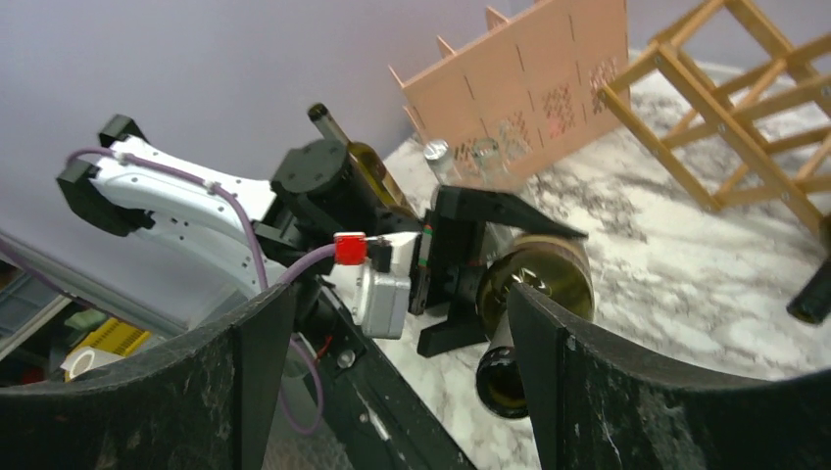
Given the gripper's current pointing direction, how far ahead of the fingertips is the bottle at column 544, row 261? 0.075 m.
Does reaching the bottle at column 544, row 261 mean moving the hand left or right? Right.
